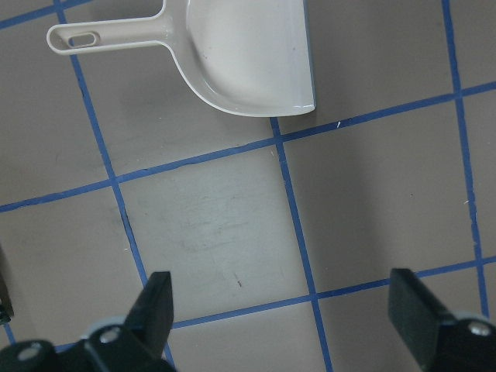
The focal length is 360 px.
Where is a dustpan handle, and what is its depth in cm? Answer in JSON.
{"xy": [122, 34], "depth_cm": 40.1}
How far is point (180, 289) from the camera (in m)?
0.54
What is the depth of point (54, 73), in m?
0.49
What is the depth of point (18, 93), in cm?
49.3
